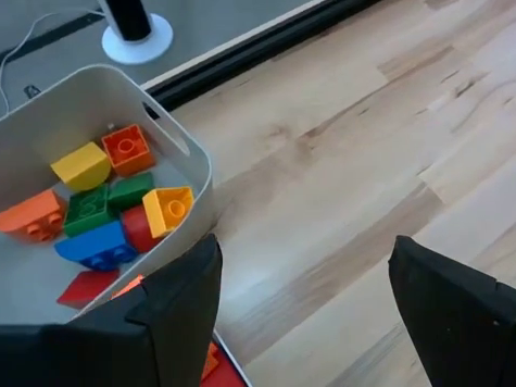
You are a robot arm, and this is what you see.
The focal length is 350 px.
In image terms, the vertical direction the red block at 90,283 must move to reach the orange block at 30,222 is up.
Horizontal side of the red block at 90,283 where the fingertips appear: right
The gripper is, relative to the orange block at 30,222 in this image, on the right.
